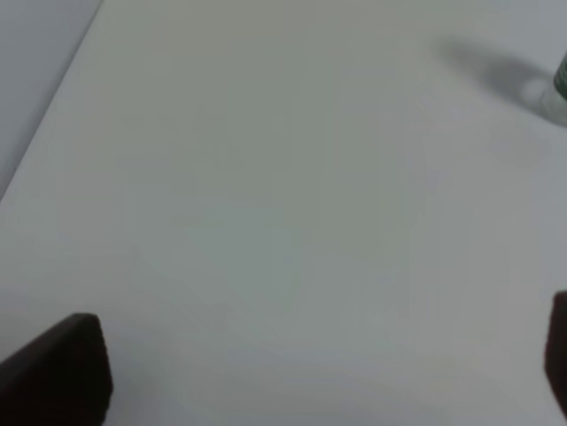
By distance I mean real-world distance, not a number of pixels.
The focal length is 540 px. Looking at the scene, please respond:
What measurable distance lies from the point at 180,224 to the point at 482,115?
0.267 metres

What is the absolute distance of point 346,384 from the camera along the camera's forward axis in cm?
32.2

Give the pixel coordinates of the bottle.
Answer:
(560, 84)

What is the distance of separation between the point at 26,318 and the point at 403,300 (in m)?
0.243

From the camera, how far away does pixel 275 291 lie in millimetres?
358

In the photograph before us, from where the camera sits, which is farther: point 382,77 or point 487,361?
point 382,77

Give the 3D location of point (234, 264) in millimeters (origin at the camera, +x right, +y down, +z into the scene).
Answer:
(-33, 38, 369)

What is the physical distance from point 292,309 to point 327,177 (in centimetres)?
11.4

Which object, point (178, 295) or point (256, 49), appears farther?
point (256, 49)

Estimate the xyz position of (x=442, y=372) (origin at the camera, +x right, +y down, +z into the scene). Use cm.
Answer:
(9.6, 9.8, 32.7)

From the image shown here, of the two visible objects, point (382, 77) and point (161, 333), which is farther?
point (382, 77)

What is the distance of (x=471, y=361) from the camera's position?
332 millimetres

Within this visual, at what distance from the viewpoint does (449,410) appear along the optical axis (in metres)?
0.314

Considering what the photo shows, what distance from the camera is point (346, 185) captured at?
412mm

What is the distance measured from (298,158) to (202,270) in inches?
4.78

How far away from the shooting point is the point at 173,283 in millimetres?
359

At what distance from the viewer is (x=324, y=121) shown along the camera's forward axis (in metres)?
0.449

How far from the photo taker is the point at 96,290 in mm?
356
